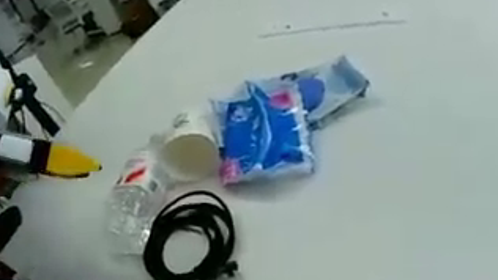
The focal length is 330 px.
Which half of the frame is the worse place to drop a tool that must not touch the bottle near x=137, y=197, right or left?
left

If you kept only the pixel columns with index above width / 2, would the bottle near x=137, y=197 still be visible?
no

